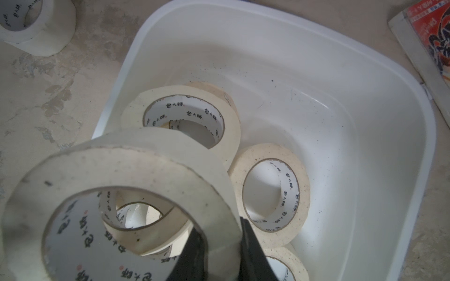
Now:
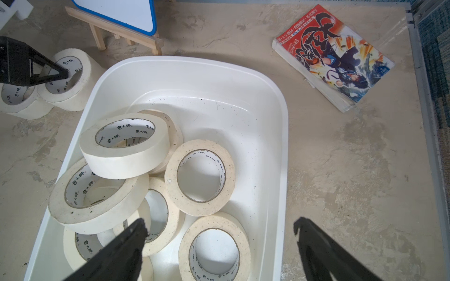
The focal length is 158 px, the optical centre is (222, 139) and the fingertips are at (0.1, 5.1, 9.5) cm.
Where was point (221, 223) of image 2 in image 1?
[281, 253]
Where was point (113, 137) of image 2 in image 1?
[159, 118]
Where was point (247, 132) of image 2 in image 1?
[325, 141]
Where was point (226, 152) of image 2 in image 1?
[302, 166]
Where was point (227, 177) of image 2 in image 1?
[300, 202]
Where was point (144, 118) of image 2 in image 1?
[205, 99]
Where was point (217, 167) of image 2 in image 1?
[280, 178]
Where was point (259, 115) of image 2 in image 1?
[350, 123]
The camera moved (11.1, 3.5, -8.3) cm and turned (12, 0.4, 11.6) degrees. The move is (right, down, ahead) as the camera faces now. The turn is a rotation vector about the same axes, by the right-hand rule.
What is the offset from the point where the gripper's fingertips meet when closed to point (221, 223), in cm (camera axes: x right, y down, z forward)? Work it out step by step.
Same point in image 1: (281, 253)
Lens distortion: small
Corrected for the turn = (281, 253) rotated by (-12, -0.4, -11.6) degrees = (321, 294)
Parallax in x = 321 − 221 = 100 px
Pixels from centre = 321 − 222 = 99 px
Depth = (focal length × move right − pixels from centre × move ahead) ÷ parallax = (158 × 11.1 − 99 × (-8.3)) ÷ 100 = (1753.8 − (-821.7)) ÷ 100 = 2575.5 ÷ 100 = 25.8 cm
Right of the camera ≈ -0.2 cm
Down from the camera ≈ 12.8 cm
Offset = (right, down, depth) − fingertips = (-0.2, 12.8, 25.8) − (0.1, 5.1, 9.5) = (-0.3, 7.7, 16.3) cm
Between the fingers? no
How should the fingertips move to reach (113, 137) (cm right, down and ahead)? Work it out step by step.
Same point in image 1: (159, 118)
Lens distortion: small
Corrected for the turn = (159, 118) rotated by (-12, -0.4, -11.6) degrees = (158, 164)
Parallax in x = 158 − 113 = 45 px
Pixels from centre = 158 − 222 = -64 px
Depth = (focal length × move right − pixels from centre × move ahead) ÷ parallax = (158 × 11.1 − (-64) × (-8.3)) ÷ 45 = (1753.8 − 531.2) ÷ 45 = 1222.6 ÷ 45 = 27.2 cm
Right of the camera = (x − centre x) × depth ÷ focal length = (113 − 222) × 27.2 ÷ 158 = -18.8 cm
Down from the camera = (y − centre y) × depth ÷ focal length = (137 − 139) × 27.2 ÷ 158 = -0.3 cm
Offset = (right, down, depth) − fingertips = (-18.8, -0.3, 27.2) − (0.1, 5.1, 9.5) = (-18.9, -5.4, 17.7) cm
Between the fingers? no
